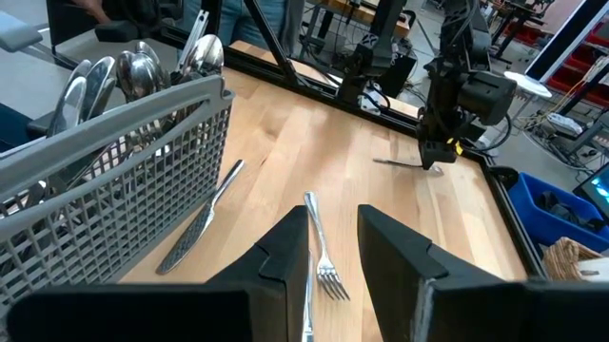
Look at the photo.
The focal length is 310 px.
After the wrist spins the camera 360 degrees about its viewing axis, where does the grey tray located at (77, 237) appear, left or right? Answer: left
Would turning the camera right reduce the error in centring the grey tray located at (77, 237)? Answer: no
